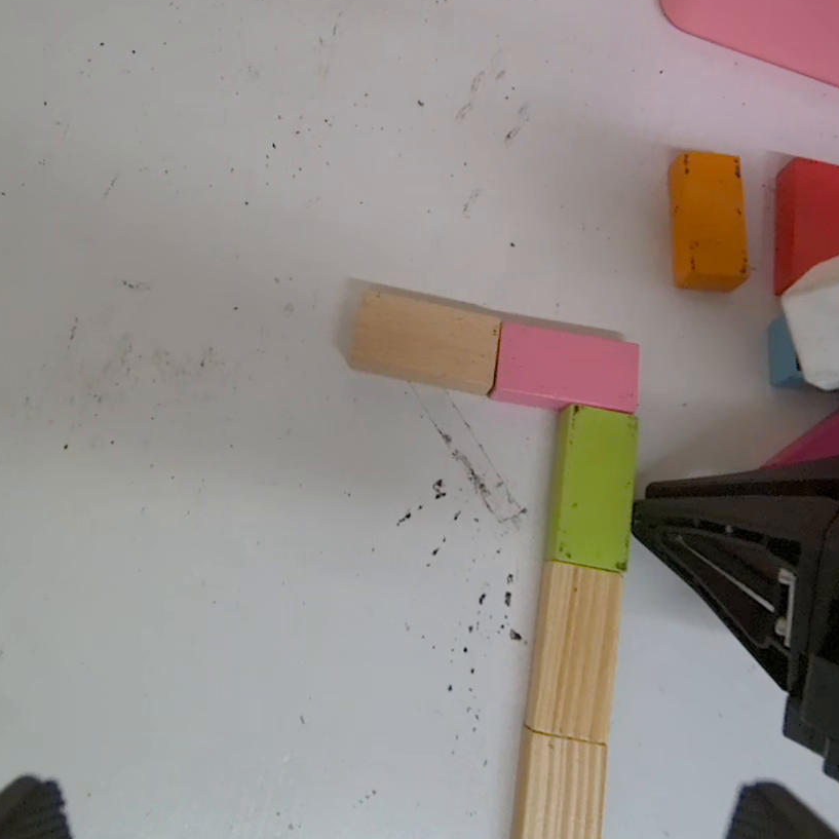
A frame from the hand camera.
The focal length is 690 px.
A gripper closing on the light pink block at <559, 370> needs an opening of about 3.0 centimetres.
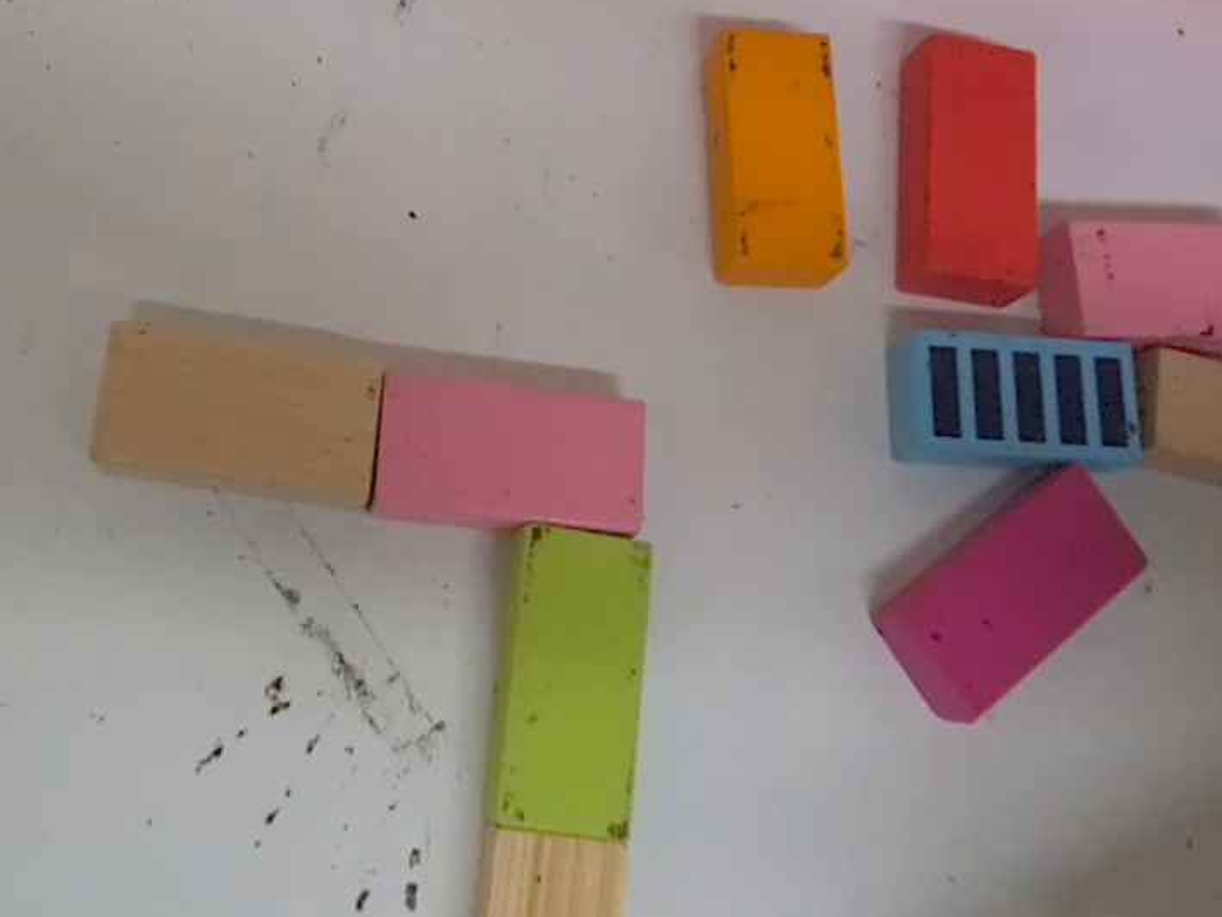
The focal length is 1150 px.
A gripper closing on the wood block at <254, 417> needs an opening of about 2.9 centimetres.
